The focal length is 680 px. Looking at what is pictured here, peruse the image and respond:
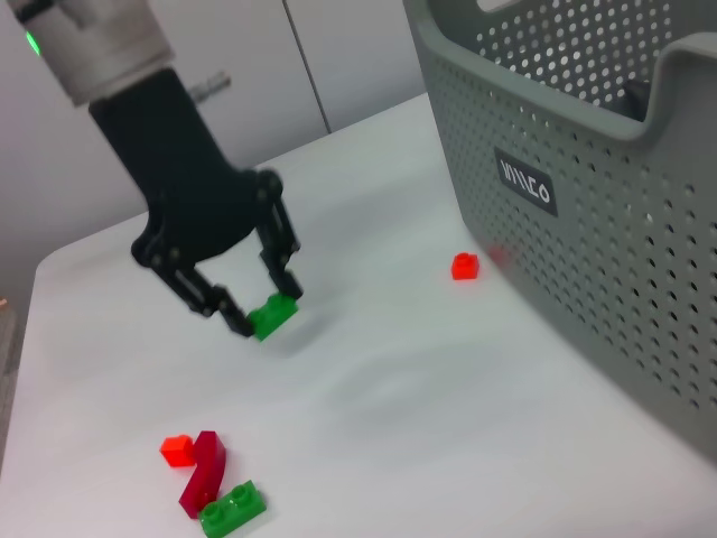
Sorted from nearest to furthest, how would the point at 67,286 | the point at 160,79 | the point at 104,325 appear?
the point at 160,79 → the point at 104,325 → the point at 67,286

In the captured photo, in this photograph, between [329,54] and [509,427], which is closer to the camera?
[509,427]

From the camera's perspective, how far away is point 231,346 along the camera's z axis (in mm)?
468

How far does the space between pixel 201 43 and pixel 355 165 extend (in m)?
0.189

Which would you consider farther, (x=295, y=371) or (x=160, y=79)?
(x=295, y=371)

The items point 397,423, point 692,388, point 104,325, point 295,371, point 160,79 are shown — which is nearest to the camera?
point 692,388

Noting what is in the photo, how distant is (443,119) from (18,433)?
0.349 m

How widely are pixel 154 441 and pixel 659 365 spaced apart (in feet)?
0.951

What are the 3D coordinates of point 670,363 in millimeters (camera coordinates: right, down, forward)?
(124, 37, 278)

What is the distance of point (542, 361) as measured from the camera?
1.217 feet

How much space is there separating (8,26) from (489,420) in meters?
0.534

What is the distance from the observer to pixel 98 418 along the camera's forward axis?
44.9cm

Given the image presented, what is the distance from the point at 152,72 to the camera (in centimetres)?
31.0

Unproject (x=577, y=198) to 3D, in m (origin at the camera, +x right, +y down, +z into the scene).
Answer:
(0.088, -0.031, 0.283)

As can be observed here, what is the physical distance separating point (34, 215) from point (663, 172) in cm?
63.2

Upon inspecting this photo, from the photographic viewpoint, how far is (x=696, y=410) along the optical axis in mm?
278

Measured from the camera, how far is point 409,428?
361 millimetres

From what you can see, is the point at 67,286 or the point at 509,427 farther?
the point at 67,286

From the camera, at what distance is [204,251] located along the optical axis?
36.4cm

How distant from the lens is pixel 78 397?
1.560 ft

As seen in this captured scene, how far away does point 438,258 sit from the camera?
0.477 meters

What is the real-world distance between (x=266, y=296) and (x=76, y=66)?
0.241 metres

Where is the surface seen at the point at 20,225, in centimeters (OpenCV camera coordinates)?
(-34.6, -4.7, 68.9)
